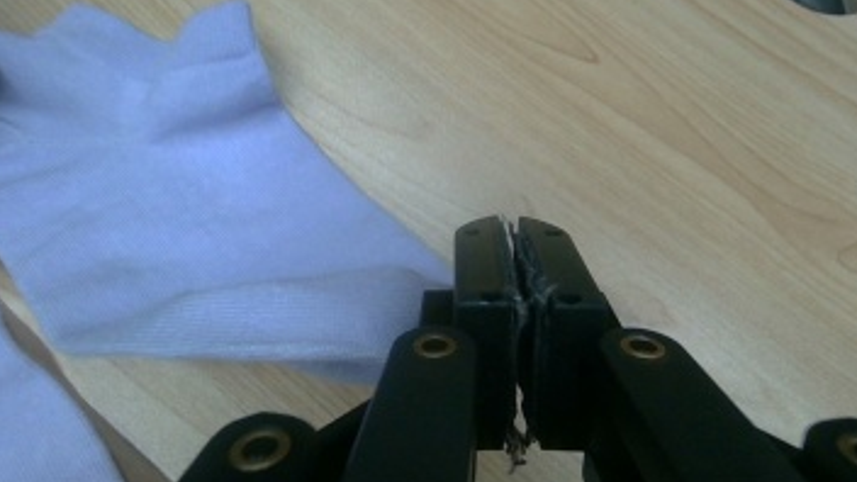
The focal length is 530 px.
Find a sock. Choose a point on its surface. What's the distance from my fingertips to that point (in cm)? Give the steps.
Where the fingertips would meet: pixel (496, 271), depth: about 11.2 cm
Sock: pixel (188, 239), depth: about 14.7 cm
Forward = object depth - fingertip depth = 14.7 - 11.2 = 3.5 cm
Right of the fingertips: about -8.3 cm
Down from the fingertips: about -0.7 cm
Straight-line distance = sqrt(forward^2 + right^2 + down^2) = sqrt(3.5^2 + (-8.3)^2 + (-0.7)^2) = 9.0 cm
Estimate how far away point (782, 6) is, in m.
0.202
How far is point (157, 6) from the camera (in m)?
0.174
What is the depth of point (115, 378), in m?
0.133
